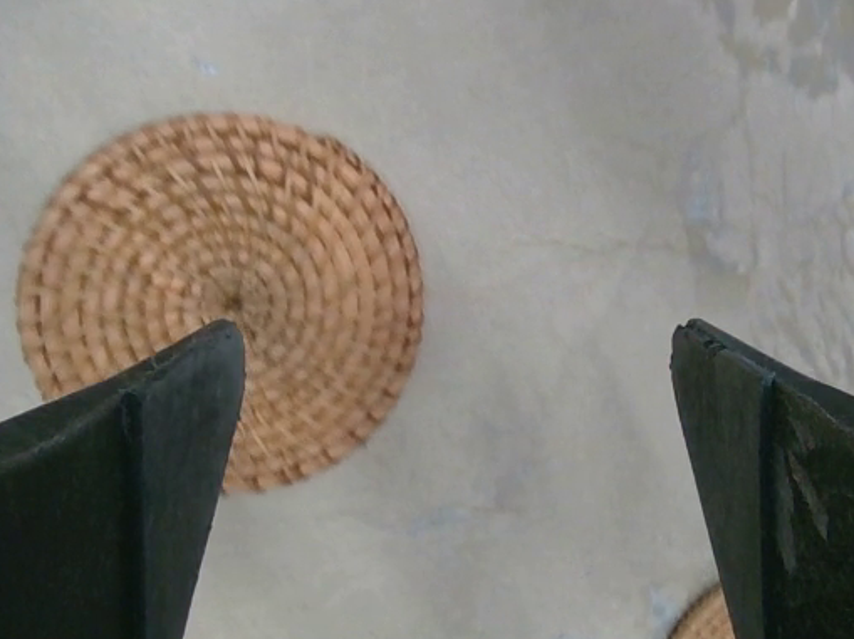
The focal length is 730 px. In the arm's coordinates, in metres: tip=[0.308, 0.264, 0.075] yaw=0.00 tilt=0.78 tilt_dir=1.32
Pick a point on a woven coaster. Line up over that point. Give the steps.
Woven coaster: at (222, 297)
Going straight down, the gripper lands at: (406, 280)
Gap right in the picture ≈ -0.052 m
Gap up in the picture ≈ -0.002 m
Picture right, in the arm's axes = (cos(yaw), sin(yaw)) = (cos(0.00), sin(0.00)) = (1.000, 0.000)
Picture up, in the arm's axes = (-sin(yaw), cos(yaw)) = (0.000, 1.000)
Move = gap right × picture right + gap up × picture up = -0.052 × (1.000, 0.000) + (-0.002) × (0.000, 1.000) = (-0.052, -0.002) m
New position = tip + move = (0.308, 0.264) + (-0.052, -0.002) = (0.256, 0.262) m
Distance to move = √((-0.052)² + (-0.002)²) = 0.052 m
Lined up before the move (within 0.02 m)? 0.052 ≥ 0.02, so no
